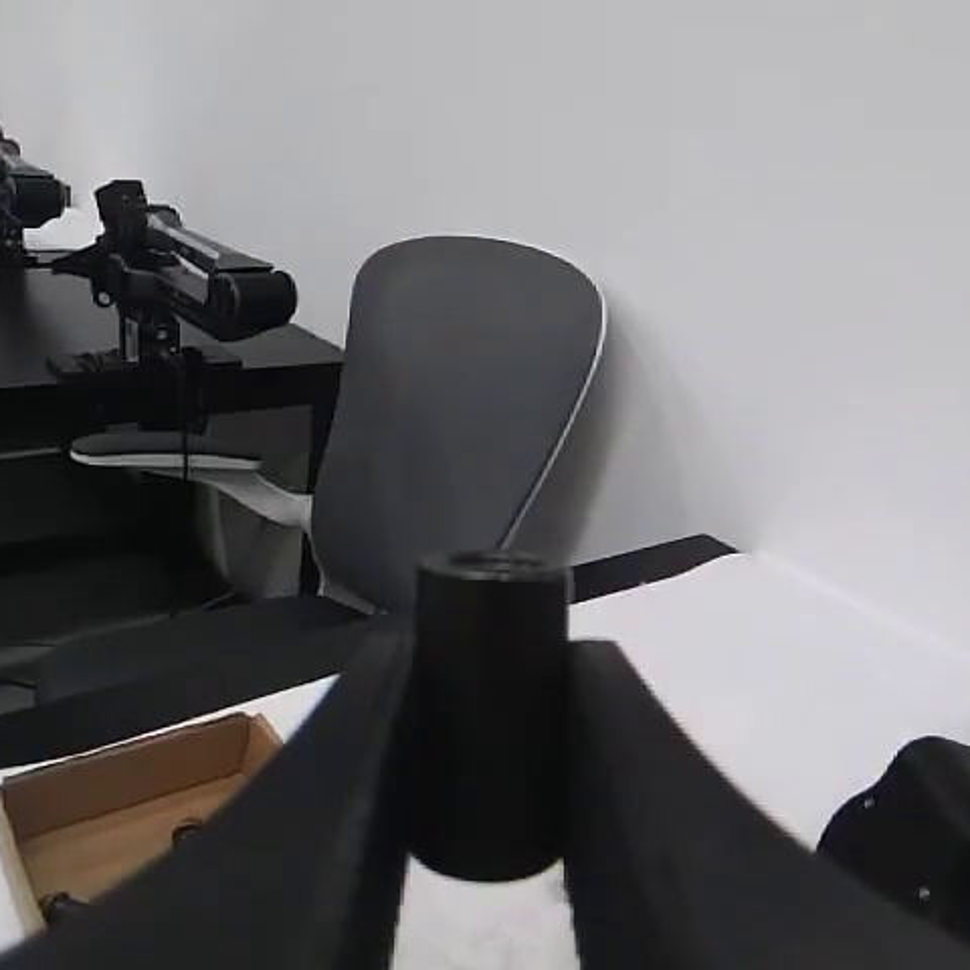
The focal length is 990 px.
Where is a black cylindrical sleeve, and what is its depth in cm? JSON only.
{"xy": [494, 738], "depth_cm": 10.3}
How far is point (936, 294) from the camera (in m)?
0.860
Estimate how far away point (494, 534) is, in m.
1.146
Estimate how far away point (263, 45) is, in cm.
161.8
